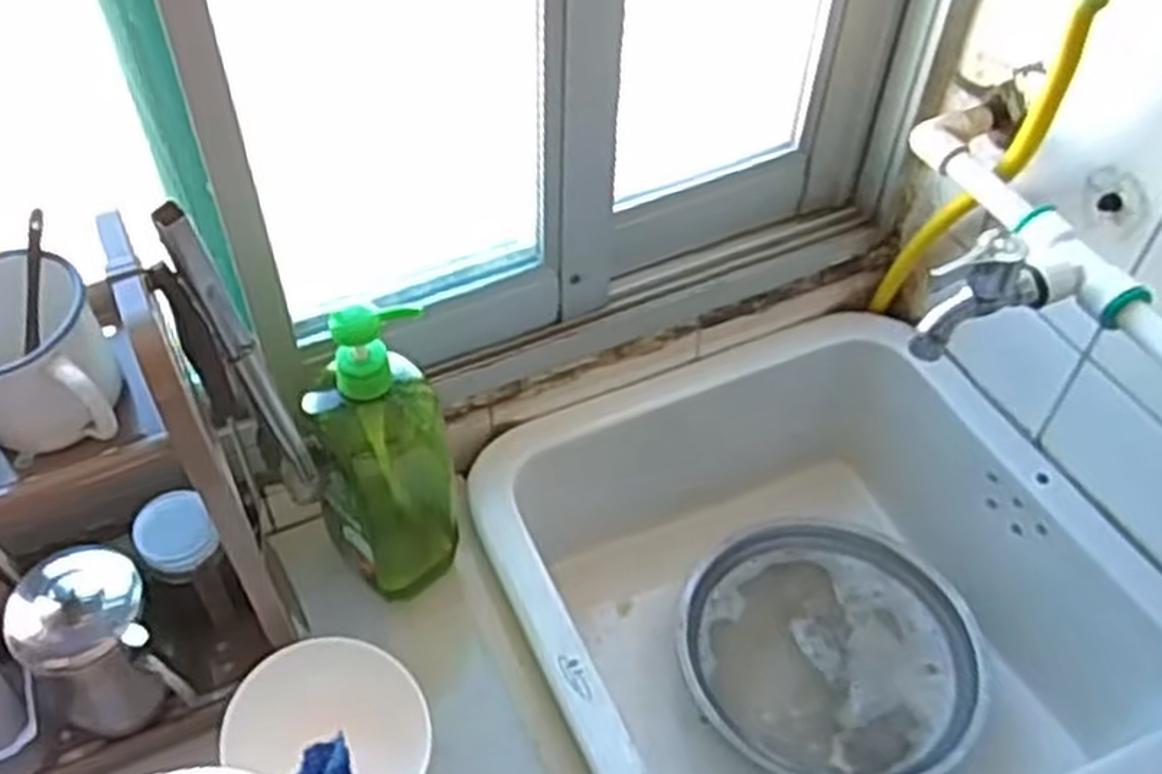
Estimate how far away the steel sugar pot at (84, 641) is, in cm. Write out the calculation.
Edge pixels: (96, 545), (96, 737)
Real span ≈ 13.7 cm
Span in the image = 737 − 545 = 192 px
Focal length ≈ 1070 px
Distance from the camera = focal length × real span / span in the image = 1070 × 13.7 / 192 = 76.3 cm
